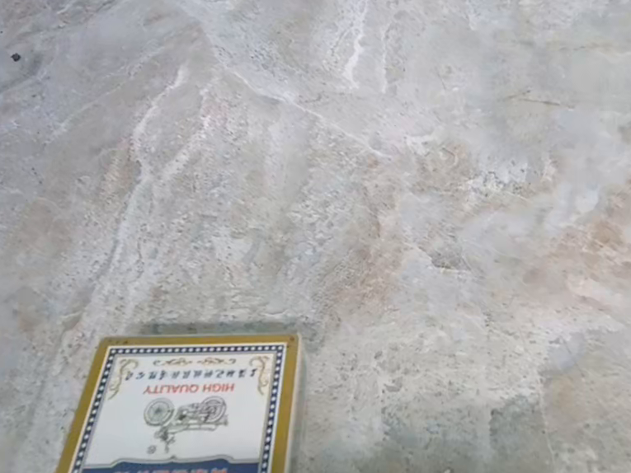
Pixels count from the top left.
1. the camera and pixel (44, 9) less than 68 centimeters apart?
Yes.
